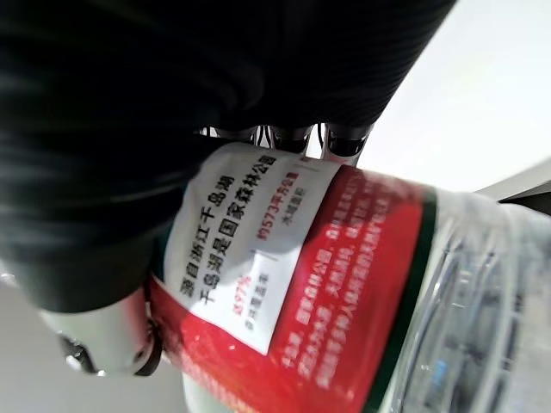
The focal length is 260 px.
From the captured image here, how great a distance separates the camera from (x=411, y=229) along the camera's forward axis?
0.210 ft

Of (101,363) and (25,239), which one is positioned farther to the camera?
(101,363)

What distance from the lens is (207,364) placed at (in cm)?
7.3

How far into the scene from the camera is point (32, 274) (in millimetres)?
56

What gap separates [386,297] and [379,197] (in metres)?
0.026

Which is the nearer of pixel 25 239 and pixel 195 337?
pixel 25 239

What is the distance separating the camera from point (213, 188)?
74 millimetres

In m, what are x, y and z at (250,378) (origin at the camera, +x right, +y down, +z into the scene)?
(-0.004, 0.041, 0.067)

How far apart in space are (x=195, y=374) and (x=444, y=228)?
0.080m

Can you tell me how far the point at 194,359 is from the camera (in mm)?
75

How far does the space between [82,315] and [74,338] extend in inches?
0.46

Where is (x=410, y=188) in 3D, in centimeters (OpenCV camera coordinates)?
(3.9, -0.8, 7.2)

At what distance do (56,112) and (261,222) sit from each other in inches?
1.81

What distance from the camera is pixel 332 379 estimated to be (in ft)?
0.197

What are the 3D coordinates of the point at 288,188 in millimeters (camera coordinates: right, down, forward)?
(6, -8, 72)

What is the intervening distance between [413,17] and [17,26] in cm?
6.1

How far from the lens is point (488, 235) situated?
0.206 feet

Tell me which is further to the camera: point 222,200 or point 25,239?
point 222,200

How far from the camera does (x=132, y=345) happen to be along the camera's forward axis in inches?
3.09

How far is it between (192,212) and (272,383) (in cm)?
4.9

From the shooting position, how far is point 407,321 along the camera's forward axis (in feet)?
0.192
